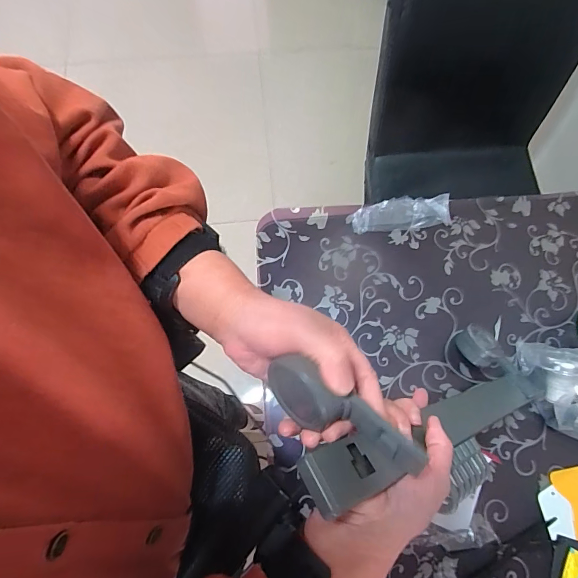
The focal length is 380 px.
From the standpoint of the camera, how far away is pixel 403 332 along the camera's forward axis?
52.4 cm

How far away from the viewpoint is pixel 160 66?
1919 millimetres

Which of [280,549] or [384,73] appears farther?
[384,73]

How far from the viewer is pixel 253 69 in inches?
69.00

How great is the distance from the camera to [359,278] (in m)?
0.563

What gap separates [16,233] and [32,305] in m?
0.041

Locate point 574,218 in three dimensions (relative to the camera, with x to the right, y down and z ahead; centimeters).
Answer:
(45.9, -11.0, 57.9)

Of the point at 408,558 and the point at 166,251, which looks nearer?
the point at 166,251

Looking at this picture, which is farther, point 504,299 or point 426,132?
point 426,132

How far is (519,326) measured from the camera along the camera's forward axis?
0.518m

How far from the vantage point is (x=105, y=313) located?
0.237 m

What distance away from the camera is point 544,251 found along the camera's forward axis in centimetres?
56.0

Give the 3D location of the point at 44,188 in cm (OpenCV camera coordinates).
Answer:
(-12.4, -4.9, 21.4)

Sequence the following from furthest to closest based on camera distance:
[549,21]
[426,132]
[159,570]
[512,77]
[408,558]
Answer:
[426,132], [512,77], [549,21], [408,558], [159,570]

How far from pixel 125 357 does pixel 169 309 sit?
6.6 cm

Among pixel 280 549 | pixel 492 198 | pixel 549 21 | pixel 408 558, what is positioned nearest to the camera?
pixel 280 549

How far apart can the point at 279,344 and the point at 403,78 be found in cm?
111.5

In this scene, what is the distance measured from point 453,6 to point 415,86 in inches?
9.63

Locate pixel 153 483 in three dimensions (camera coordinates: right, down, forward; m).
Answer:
(-0.089, 0.131, 0.247)

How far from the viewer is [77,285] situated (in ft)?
0.745

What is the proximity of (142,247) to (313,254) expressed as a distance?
0.337m

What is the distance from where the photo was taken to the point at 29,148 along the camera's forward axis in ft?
0.678

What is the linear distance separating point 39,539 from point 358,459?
174 millimetres
